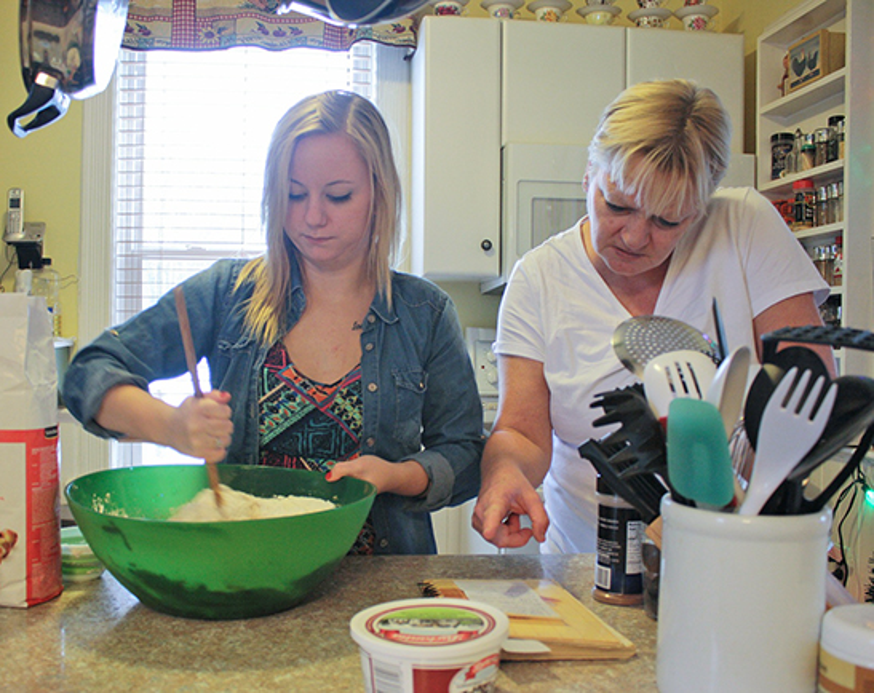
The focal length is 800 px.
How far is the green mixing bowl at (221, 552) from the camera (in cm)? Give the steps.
Opposite edges: (65, 494), (375, 494)
True size ≈ 28.7 cm
Size in pixels = 375 - 65 = 310 px
Distance = focal length × true size / size in pixels = 800 × 28.7 / 310 = 74.1 cm
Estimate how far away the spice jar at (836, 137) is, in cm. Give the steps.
Opposite edges: (836, 114), (836, 159)
True size ≈ 13.6 cm
Size in pixels = 159 - 114 = 45 px
Distance = focal length × true size / size in pixels = 800 × 13.6 / 45 = 241.8 cm
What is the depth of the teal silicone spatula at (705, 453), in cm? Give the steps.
Opposite edges: (696, 399), (703, 508)
True size ≈ 7.5 cm
Size in pixels = √((703 - 696)² + (508 - 399)²) = 109 px
Distance = focal length × true size / size in pixels = 800 × 7.5 / 109 = 55.0 cm
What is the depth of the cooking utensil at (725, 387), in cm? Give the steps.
Opposite edges: (748, 347), (727, 438)
True size ≈ 6.9 cm
Size in pixels = √((748 - 727)² + (438 - 347)²) = 93 px
Distance = focal length × true size / size in pixels = 800 × 6.9 / 93 = 59.4 cm
